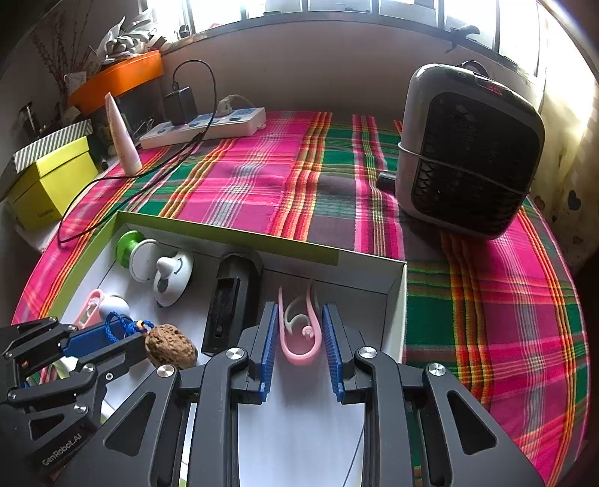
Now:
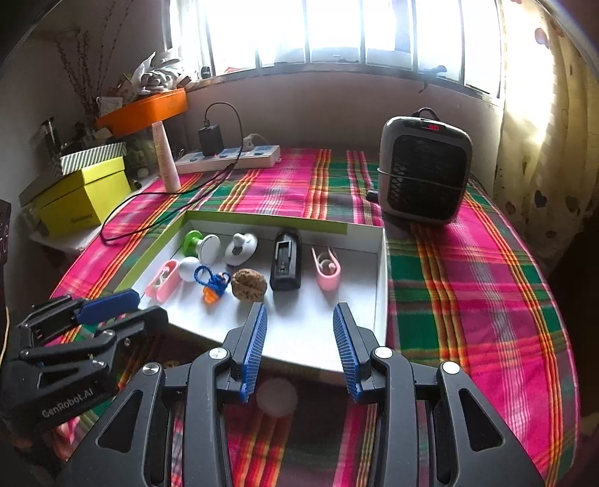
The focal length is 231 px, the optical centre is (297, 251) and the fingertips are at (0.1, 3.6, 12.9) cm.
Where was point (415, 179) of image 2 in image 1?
[455, 168]
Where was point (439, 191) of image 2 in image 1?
[490, 192]
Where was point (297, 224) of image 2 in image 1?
[258, 243]
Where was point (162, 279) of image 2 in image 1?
[87, 315]
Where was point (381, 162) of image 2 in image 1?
[405, 134]
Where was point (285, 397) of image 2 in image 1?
out of view
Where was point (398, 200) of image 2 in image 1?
[427, 198]
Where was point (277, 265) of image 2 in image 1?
[212, 323]
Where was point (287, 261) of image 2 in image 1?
[228, 318]
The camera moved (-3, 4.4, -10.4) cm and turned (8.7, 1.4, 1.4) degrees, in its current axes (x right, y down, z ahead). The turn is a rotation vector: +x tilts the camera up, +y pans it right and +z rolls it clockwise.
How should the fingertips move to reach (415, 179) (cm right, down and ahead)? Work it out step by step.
Same point in image 1: (455, 168)
Lens distortion: too large to triangulate
Depth by eye ≈ 23.5 cm
Right of the camera ≈ 13.7 cm
Down from the camera ≈ -8.4 cm
From the fingertips = (right, down, depth) - fingertips = (13.7, -8.4, 23.5) - (0.1, 3.6, 12.9) = (13.6, -12.0, 10.6) cm
Would closing now pinch that exact spot? no
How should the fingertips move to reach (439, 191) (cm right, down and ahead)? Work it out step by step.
Same point in image 1: (490, 192)
Lens distortion: too large to triangulate
Depth by eye ≈ 23.2 cm
Right of the camera ≈ 17.0 cm
Down from the camera ≈ -7.1 cm
From the fingertips = (right, down, depth) - fingertips = (17.0, -7.1, 23.2) - (0.1, 3.6, 12.9) = (16.9, -10.7, 10.3) cm
Would closing now pinch that exact spot? no
